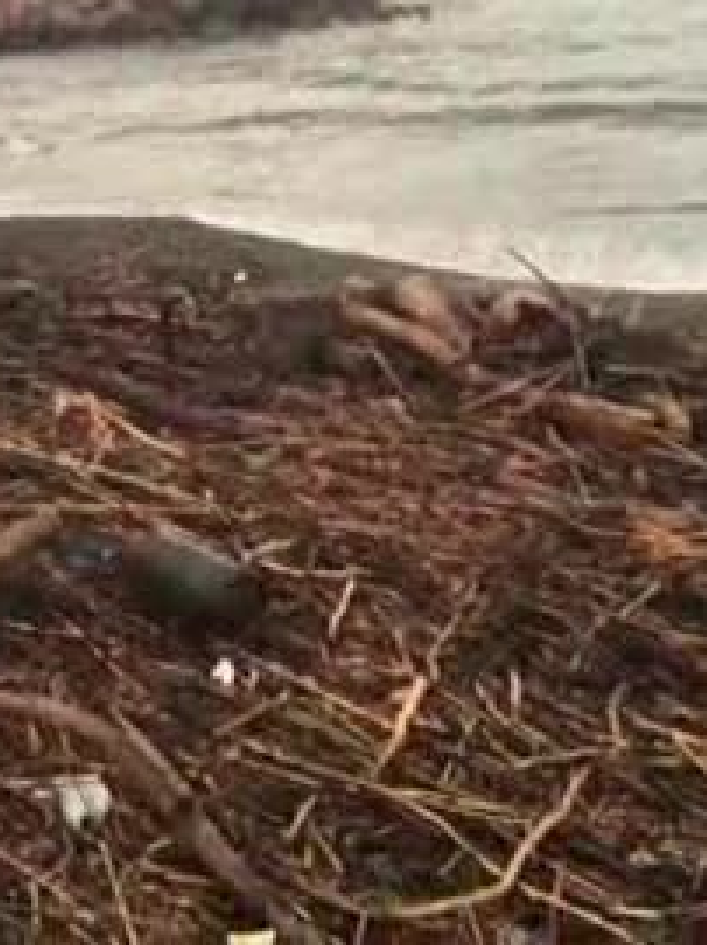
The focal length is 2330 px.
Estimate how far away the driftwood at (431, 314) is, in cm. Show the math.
Opposite edges: (391, 284), (473, 341)
Physical size ≈ 31.8 cm
Size in the image = √((473 − 391)² + (341 − 284)²) = 100 px
Distance = focal length × physical size / size in the image = 2330 × 31.8 / 100 = 740.9 cm
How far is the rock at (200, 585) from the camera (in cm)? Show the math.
Opposite edges: (120, 551), (260, 610)
Physical size ≈ 35.4 cm
Size in the image = √((260 − 120)² + (610 − 551)²) = 152 px
Distance = focal length × physical size / size in the image = 2330 × 35.4 / 152 = 542.6 cm
